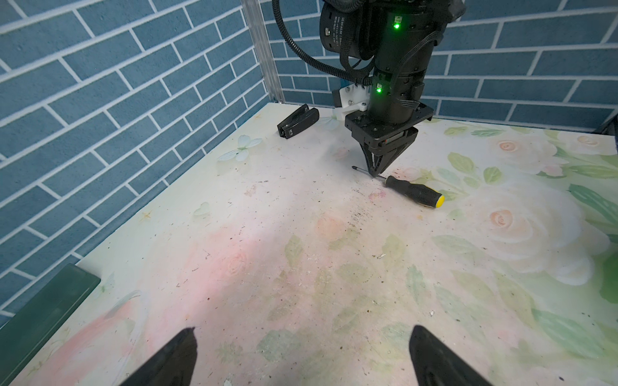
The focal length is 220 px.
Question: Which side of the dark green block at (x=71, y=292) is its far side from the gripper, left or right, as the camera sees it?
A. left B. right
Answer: A

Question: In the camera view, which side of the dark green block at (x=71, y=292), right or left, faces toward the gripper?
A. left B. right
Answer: B

